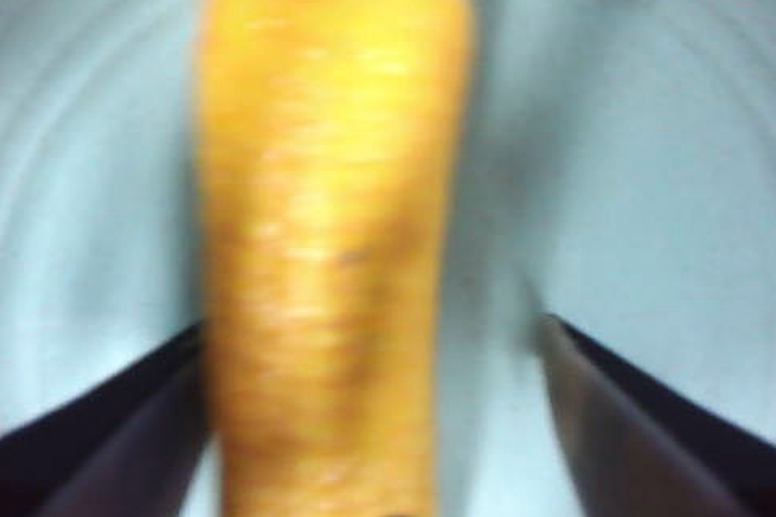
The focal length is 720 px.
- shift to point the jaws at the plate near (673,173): Right by 53 mm and up by 28 mm
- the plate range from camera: 134 mm
